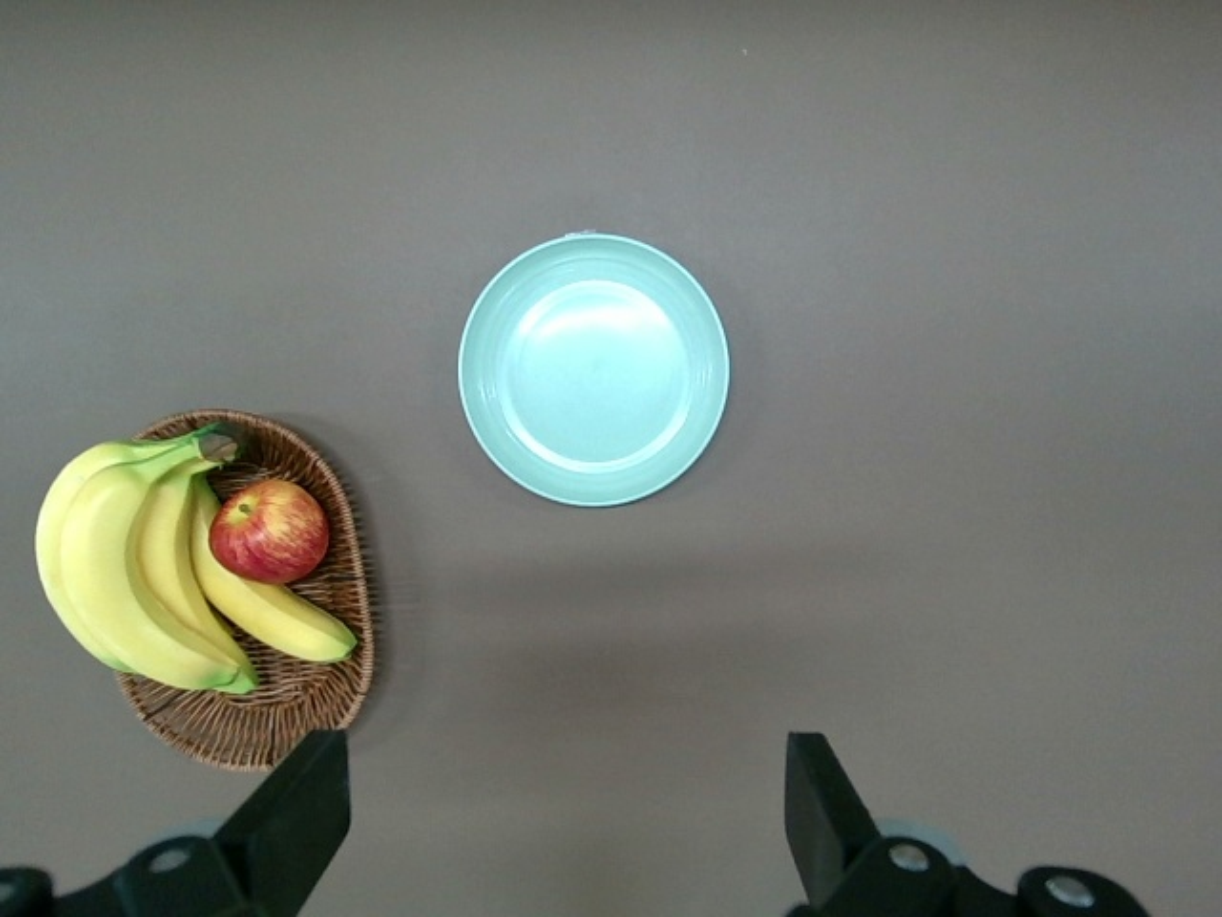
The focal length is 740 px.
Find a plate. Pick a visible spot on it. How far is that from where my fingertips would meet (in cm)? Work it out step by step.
Where the fingertips would meet: at (570, 746), depth ≈ 16.4 cm
Plate: at (592, 354), depth ≈ 55.9 cm
Ahead = object depth - fingertip depth = 55.9 - 16.4 = 39.5 cm
Right of the fingertips ≈ -0.8 cm
Down from the fingertips ≈ -14.7 cm
Distance = √(ahead² + right² + down²) = √(39.5² + (-0.8)² + (-14.7)²) = 42.2 cm
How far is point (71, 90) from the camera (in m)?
0.56
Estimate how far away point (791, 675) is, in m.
0.58
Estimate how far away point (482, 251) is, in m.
0.56
